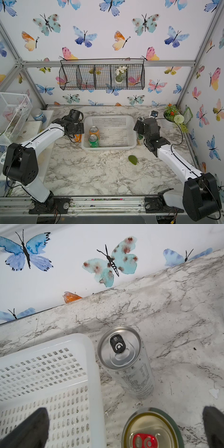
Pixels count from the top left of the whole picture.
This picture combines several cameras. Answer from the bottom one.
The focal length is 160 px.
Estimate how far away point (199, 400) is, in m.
0.26
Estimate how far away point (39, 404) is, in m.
0.33
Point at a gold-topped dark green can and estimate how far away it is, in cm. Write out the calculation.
Location: (152, 440)
Opposite edges: (121, 439), (182, 439)
Size in the image = 182 - 121 = 61 px
Real size: about 6.0 cm
Distance from the camera = focal length * real size / size in the image = 160 * 6.0 / 61 = 15.7 cm
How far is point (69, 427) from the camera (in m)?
0.29
